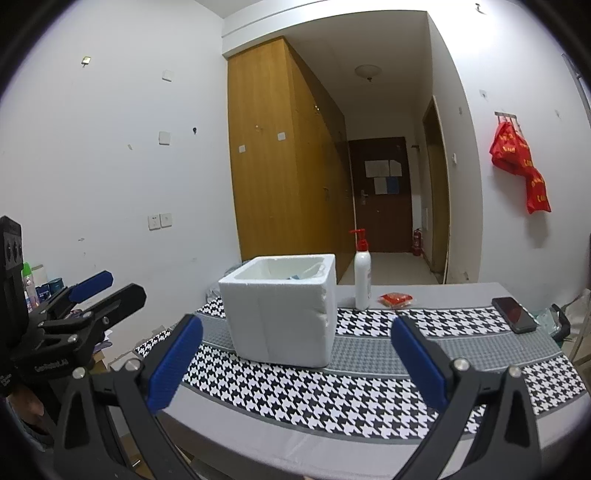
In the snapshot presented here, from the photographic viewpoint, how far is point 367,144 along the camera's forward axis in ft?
11.67

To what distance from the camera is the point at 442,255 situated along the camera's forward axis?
2480 mm

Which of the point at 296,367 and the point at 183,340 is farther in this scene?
the point at 296,367

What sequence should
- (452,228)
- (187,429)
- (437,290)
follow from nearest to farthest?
(187,429) < (437,290) < (452,228)

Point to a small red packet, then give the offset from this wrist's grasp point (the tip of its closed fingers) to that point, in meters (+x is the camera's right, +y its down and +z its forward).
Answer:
[396,299], offset (0.252, 0.085, 0.394)

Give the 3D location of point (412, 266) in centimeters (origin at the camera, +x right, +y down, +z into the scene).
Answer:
(168.7, 21.9, 299.1)

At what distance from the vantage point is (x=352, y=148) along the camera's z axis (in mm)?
3677

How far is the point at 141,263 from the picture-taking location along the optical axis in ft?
3.45

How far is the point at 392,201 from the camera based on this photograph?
3637 millimetres

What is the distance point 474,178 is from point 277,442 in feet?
5.48

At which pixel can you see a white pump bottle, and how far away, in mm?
[363,275], 519 mm

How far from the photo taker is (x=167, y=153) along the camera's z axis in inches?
46.02

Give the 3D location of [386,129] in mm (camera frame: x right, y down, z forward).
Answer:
(1592, -2154, 3341)

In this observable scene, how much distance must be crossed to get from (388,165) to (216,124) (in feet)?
9.92

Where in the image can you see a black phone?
(513, 314)

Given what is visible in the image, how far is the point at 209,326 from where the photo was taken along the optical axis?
1.730 feet

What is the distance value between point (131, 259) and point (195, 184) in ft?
2.28

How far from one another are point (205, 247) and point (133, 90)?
121.7cm

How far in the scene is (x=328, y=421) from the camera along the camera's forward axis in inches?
9.38

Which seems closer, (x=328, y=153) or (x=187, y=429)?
(x=187, y=429)
